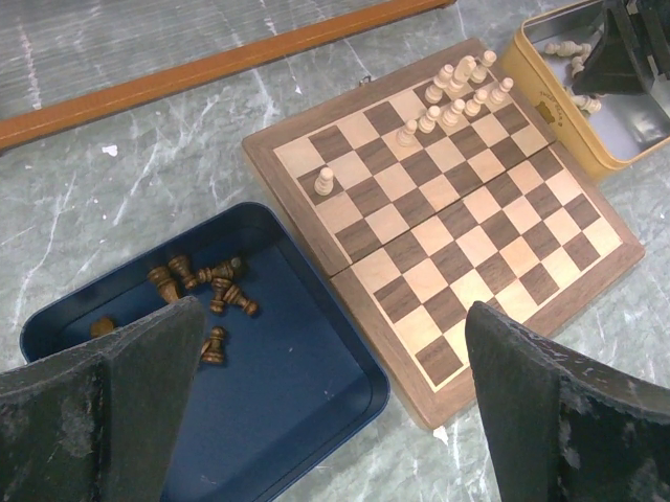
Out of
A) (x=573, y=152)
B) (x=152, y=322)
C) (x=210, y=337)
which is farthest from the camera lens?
(x=573, y=152)

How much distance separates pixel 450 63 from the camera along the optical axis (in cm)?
46.5

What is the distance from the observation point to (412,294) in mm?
376

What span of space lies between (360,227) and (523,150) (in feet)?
0.640

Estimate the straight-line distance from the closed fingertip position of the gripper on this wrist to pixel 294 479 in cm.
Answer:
20.9

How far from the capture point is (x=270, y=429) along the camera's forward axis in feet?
1.131

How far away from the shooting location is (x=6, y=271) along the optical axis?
13.74 inches

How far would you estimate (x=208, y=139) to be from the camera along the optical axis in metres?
0.415

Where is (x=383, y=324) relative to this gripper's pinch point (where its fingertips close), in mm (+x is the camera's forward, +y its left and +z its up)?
(213, -40, -41)

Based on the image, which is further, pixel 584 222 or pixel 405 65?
pixel 405 65

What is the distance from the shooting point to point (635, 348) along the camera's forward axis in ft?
1.400

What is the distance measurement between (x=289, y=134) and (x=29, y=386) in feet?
1.149

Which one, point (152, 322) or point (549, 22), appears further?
point (549, 22)

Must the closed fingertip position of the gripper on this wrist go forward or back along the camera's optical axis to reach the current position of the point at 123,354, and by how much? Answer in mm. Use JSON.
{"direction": "back", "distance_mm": 51}

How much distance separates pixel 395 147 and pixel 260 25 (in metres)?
0.195

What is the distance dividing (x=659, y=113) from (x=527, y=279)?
1.059 feet

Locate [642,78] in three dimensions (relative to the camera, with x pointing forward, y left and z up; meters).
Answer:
(0.403, -0.283, 0.159)

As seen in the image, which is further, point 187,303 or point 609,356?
point 609,356

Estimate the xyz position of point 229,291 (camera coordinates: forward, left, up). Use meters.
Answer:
(0.358, 0.082, -0.032)

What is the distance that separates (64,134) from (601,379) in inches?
17.17

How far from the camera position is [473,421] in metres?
0.376

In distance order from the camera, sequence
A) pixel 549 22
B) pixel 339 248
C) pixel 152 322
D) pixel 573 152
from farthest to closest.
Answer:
pixel 549 22
pixel 573 152
pixel 339 248
pixel 152 322

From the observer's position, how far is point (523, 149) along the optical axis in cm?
44.6

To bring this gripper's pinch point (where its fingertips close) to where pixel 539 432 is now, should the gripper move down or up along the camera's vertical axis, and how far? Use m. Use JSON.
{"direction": "down", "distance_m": 0.018}

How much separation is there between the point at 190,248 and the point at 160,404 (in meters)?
0.254

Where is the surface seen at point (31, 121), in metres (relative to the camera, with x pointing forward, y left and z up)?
(0.371, 0.245, 0.105)

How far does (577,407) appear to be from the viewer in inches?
2.92
